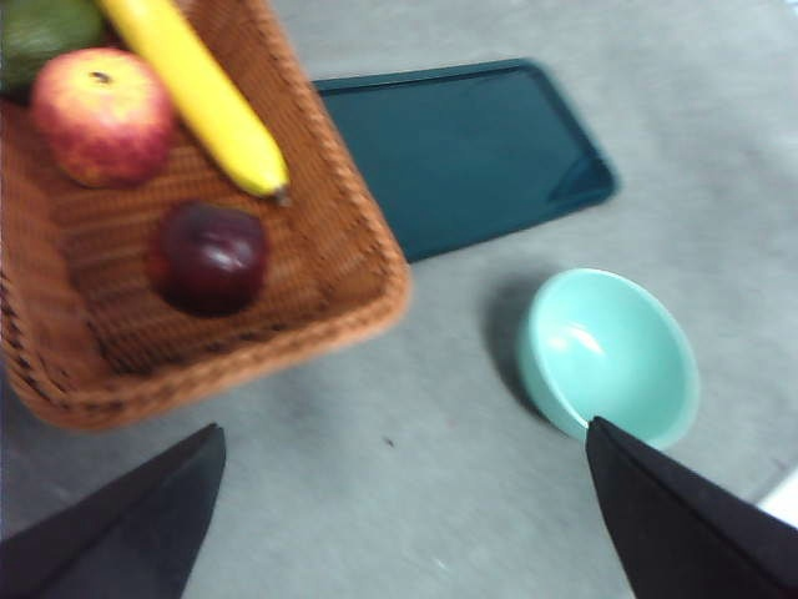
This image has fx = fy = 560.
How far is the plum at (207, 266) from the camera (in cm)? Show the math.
Actual span ≈ 5.7 cm
Edges: (198, 314), (220, 207)
Apparent span = sqrt((220 - 198)^2 + (314 - 207)^2) = 109 px
Distance = focal length * actual span / apparent span = 560 * 5.7 / 109 = 29.3 cm
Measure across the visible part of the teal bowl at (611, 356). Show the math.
Actual span ≈ 12.2 cm
Edges: (515, 347), (696, 367)
Apparent span = sqrt((696 - 515)^2 + (367 - 347)^2) = 182 px
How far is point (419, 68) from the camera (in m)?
0.496
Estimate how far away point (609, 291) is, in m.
0.408
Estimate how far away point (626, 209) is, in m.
0.513
